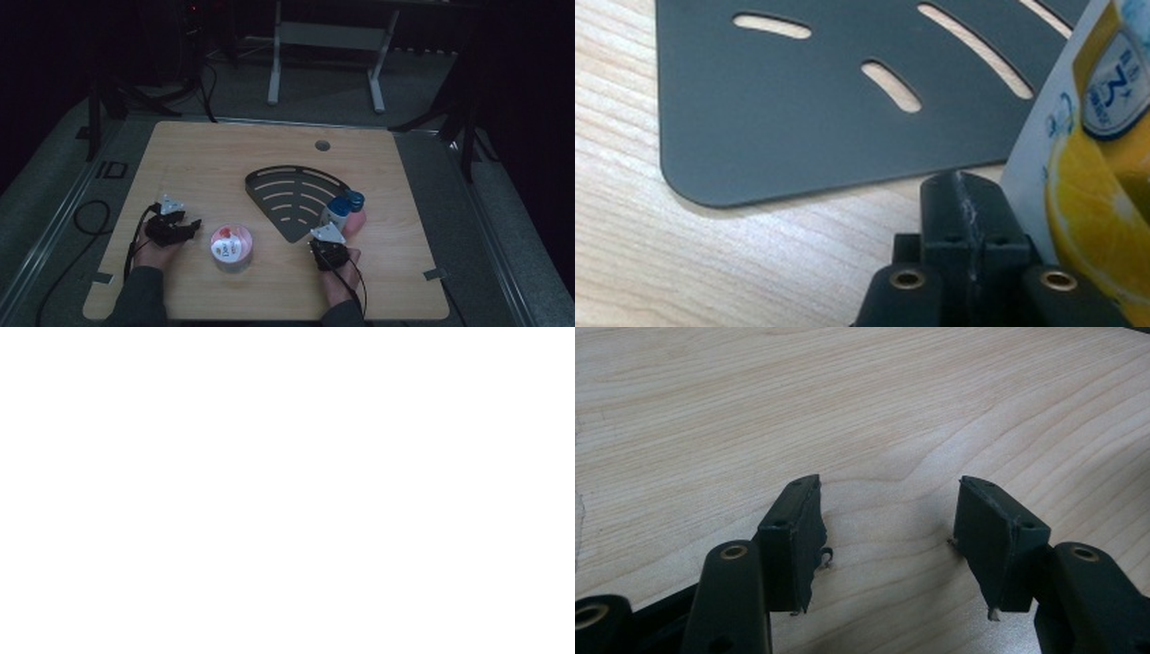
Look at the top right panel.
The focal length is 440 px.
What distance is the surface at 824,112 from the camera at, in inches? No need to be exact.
Approx. 5 inches.
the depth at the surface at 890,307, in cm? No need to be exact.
Approx. 6 centimeters.
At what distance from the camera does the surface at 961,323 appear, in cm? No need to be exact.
Approx. 8 centimeters.
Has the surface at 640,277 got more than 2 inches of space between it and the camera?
Yes.
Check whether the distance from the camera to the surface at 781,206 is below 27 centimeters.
Yes.
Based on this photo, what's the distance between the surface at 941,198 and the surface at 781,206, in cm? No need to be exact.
Approx. 4 centimeters.
